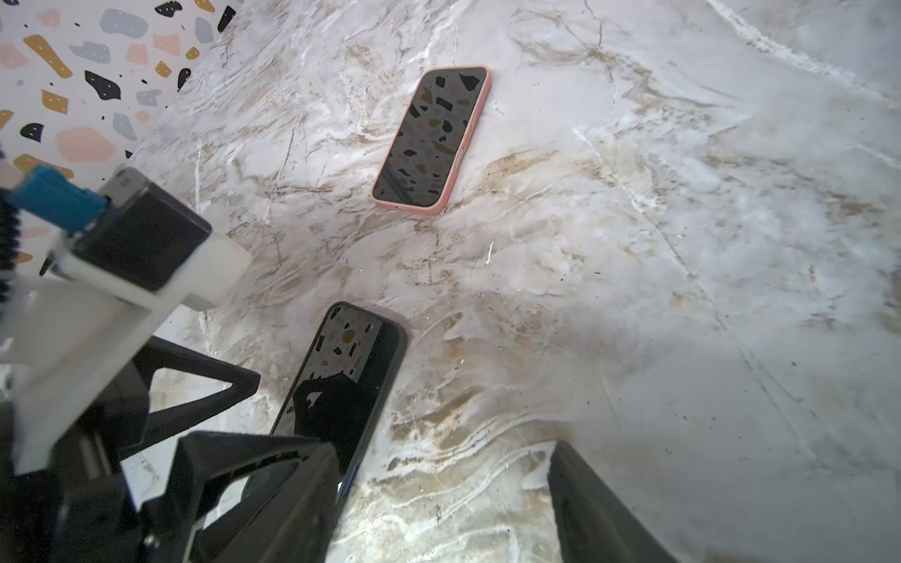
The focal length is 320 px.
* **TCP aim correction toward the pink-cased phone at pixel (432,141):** left by 0.008 m; up by 0.063 m
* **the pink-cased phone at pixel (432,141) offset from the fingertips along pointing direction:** 0.242 m
